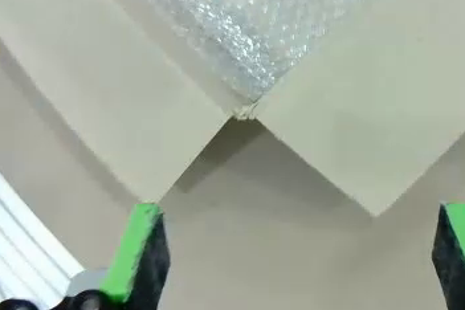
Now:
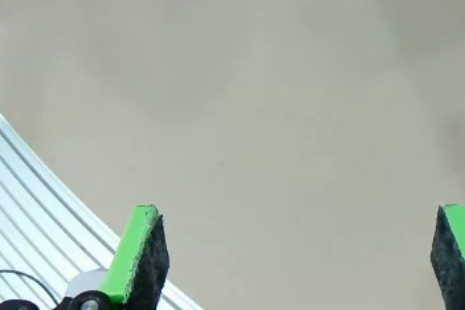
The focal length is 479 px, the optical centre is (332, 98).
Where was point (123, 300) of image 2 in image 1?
on the gripper
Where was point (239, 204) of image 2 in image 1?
[232, 251]
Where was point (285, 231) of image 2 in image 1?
[283, 285]
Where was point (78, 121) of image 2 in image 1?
[39, 123]
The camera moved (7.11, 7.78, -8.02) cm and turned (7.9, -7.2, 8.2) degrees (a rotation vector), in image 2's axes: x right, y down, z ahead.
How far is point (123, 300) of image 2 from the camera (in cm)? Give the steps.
Match in image 1: it moves with the camera, so can't triangulate
Estimated depth ≈ 9.0 cm
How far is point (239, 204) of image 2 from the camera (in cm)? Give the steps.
Match in image 1: (232, 251)
Lens distortion: too large to triangulate
Estimated depth ≈ 42.0 cm
